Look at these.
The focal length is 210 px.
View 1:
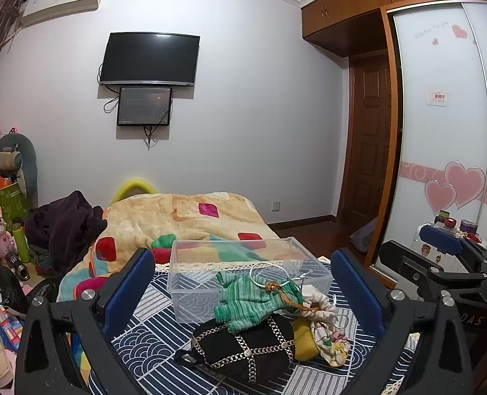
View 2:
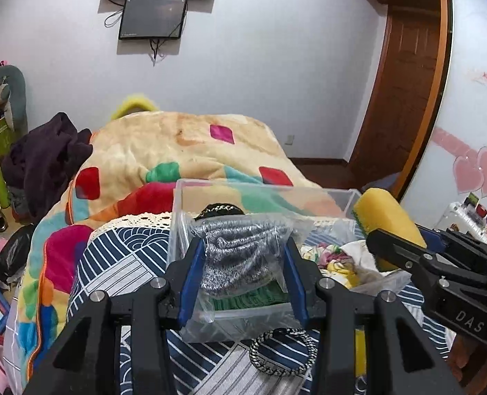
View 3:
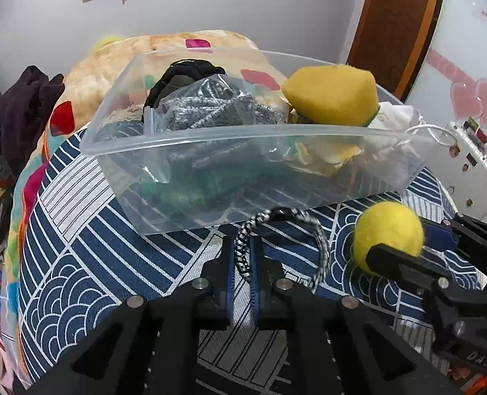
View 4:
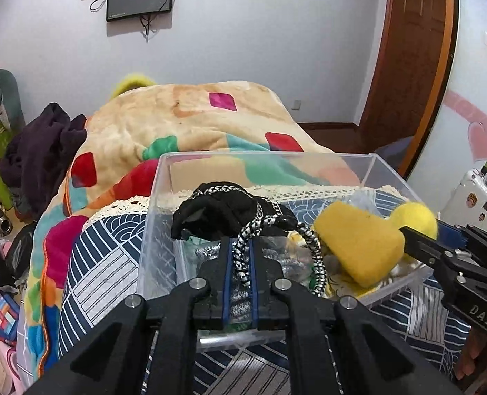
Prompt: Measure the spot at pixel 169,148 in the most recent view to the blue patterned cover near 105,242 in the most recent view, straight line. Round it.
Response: 1 ft

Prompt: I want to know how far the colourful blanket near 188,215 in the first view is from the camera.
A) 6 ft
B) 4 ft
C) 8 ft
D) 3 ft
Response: D

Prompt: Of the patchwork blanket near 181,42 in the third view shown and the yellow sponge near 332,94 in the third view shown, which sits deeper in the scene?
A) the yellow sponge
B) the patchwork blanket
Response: B

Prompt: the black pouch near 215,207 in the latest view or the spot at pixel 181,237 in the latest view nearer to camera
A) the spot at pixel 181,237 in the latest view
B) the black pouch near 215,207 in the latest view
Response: B

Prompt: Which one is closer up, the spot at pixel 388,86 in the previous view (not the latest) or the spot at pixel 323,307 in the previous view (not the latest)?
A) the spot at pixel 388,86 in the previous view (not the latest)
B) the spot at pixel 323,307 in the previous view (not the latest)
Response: B

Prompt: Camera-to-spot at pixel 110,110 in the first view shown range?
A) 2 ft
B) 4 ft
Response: B

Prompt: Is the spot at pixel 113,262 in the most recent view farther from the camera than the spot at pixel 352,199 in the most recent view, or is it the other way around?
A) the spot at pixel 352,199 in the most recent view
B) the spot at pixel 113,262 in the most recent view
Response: A

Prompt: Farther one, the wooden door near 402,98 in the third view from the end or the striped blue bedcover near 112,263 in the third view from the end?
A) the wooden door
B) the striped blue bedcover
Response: A

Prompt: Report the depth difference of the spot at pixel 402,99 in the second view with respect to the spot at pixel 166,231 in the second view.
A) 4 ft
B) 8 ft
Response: A

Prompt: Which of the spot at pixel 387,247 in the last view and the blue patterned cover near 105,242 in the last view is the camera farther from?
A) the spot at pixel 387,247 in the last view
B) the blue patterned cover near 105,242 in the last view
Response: B

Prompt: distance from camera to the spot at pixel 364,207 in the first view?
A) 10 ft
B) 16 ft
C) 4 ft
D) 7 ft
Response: D

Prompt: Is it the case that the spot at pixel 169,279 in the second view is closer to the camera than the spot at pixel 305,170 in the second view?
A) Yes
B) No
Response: A

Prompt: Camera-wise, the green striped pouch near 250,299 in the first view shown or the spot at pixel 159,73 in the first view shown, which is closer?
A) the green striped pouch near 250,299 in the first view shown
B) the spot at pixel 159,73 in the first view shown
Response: A

